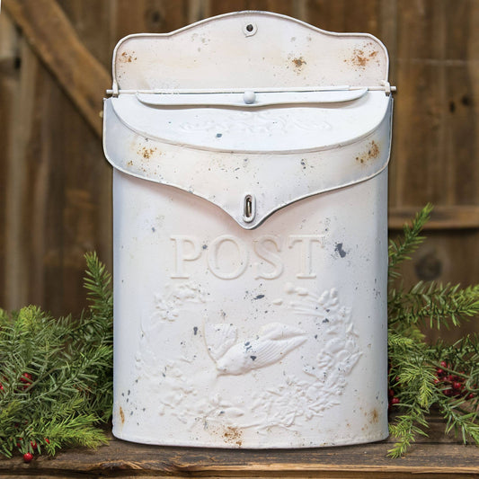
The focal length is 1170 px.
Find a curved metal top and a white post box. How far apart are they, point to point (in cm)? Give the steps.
Curved metal top: at (248, 55), depth ≈ 110.9 cm
White post box: at (248, 235), depth ≈ 101.2 cm
Difference in the image plane ≈ 17.0 cm
Depth difference = 110.9 - 101.2 = 9.7 cm
Straight-line distance = √(difference in the image plane² + depth difference²) = √(17.0² + 9.7²) = 19.6 cm
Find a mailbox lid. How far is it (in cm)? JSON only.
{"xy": [239, 133], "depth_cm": 102.4}
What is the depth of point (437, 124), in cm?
160.3
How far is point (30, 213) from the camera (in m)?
1.604
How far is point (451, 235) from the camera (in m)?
1.619
